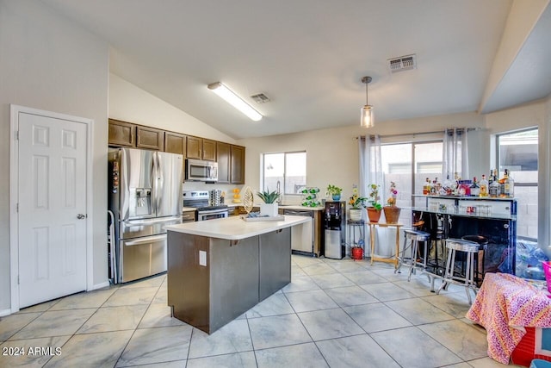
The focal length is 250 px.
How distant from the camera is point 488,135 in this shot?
3828mm

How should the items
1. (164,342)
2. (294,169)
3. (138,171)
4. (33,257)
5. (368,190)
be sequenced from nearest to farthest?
1. (164,342)
2. (33,257)
3. (138,171)
4. (368,190)
5. (294,169)

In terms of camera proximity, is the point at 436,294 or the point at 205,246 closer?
the point at 205,246

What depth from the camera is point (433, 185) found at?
3.78 m

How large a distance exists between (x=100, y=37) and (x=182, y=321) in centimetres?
356

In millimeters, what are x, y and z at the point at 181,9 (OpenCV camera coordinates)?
(-997, -1839, 2658)

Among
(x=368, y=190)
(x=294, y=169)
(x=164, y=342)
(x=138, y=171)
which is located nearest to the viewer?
(x=164, y=342)

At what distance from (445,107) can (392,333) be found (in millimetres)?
3406

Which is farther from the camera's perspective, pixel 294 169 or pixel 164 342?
pixel 294 169

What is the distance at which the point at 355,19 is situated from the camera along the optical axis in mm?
2482

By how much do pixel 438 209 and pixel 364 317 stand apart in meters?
1.93

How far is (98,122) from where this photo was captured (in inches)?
126

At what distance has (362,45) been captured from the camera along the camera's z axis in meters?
2.79

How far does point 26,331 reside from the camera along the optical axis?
2217 millimetres

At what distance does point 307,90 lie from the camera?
12.6 ft

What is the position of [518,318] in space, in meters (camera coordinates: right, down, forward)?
(1.81, 1.00, 1.87)

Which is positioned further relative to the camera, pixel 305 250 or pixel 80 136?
pixel 305 250

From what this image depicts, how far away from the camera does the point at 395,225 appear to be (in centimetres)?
399

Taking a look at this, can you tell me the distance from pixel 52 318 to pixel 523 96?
19.1ft

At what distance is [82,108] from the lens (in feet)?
10.0

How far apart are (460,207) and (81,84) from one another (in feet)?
16.4

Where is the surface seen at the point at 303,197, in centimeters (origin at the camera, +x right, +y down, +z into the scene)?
(60, 29, 538)

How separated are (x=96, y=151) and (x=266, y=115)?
2.77 metres
